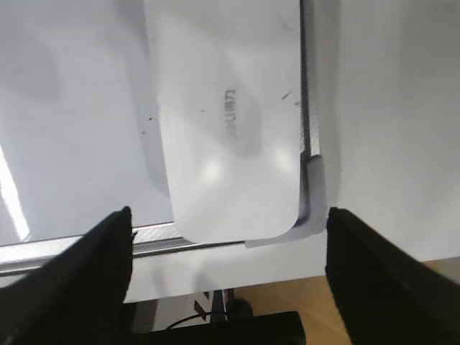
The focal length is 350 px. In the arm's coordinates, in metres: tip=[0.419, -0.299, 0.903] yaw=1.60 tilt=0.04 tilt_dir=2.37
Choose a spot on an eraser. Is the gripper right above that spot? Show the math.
Eraser: at (230, 122)
Spot straight below the gripper: (223, 180)
Gap right in the picture ≈ 0.003 m
Gap up in the picture ≈ 0.027 m
Picture right, in the arm's axes = (cos(yaw), sin(yaw)) = (cos(1.60), sin(1.60)) = (-0.029, 1.000)
Picture up, in the arm's axes = (-sin(yaw), cos(yaw)) = (-1.000, -0.029)
Move = gap right × picture right + gap up × picture up = 0.003 × (-0.029, 1.000) + 0.027 × (-1.000, -0.029) = (-0.027, 0.002) m
Target = tip + move = (0.419, -0.299) + (-0.027, 0.002) = (0.392, -0.297) m
Distance to move = √((-0.027)² + 0.002²) = 0.027 m
Lined up (within 0.02 m)? 0.027 ≥ 0.02, so no
